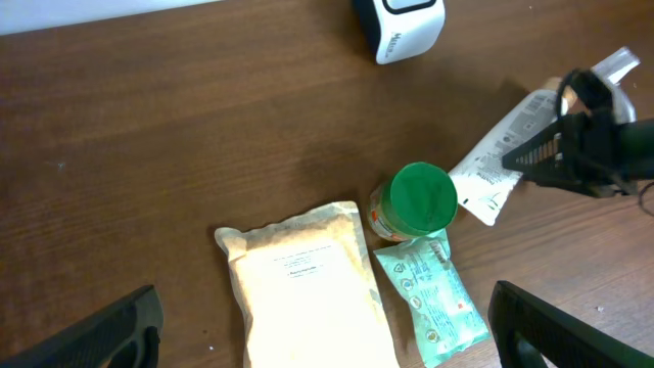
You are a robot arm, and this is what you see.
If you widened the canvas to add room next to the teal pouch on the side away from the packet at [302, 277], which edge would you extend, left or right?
Right.
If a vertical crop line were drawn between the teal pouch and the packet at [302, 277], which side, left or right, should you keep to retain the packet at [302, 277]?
Left.
